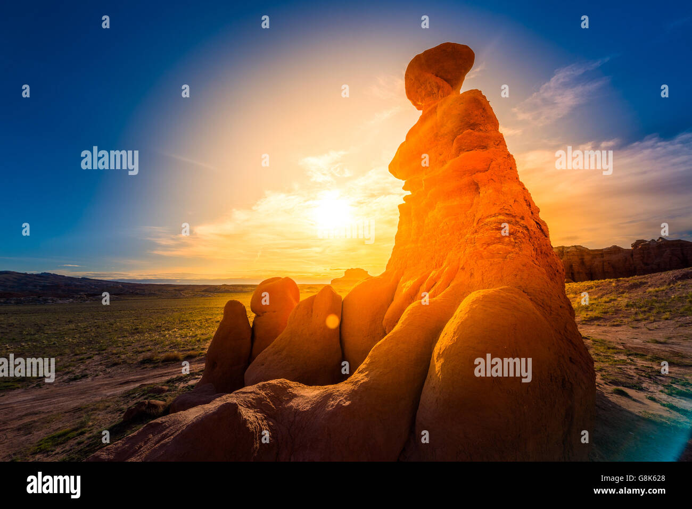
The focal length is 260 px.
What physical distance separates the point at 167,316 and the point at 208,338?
23.9 metres

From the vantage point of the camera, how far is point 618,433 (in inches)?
231

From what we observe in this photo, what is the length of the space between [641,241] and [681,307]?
34.8 meters

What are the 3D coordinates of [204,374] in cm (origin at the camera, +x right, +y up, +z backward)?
(-556, -473, -1005)

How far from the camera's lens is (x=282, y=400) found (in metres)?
4.68

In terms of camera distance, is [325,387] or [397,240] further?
[397,240]

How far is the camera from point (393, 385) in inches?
166

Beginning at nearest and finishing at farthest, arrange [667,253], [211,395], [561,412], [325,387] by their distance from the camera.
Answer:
[561,412] → [325,387] → [211,395] → [667,253]

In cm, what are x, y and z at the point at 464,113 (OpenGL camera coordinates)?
(372, 444, -802)

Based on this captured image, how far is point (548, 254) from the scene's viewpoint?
6.03m

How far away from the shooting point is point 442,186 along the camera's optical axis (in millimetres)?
7723

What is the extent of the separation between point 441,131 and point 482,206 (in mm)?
3753

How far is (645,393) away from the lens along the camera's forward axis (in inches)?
311

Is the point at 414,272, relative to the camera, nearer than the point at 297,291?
Yes

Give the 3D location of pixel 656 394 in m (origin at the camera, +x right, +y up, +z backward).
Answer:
(9.51, -4.30, -7.82)

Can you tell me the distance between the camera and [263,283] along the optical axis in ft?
39.6

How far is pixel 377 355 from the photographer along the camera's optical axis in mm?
4641

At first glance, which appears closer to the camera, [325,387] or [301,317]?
[325,387]

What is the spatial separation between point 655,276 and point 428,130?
1179 inches

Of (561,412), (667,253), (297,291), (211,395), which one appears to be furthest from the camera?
(667,253)

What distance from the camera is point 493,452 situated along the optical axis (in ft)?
11.1

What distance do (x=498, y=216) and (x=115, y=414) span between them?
14.6 metres

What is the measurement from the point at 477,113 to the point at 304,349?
917 centimetres
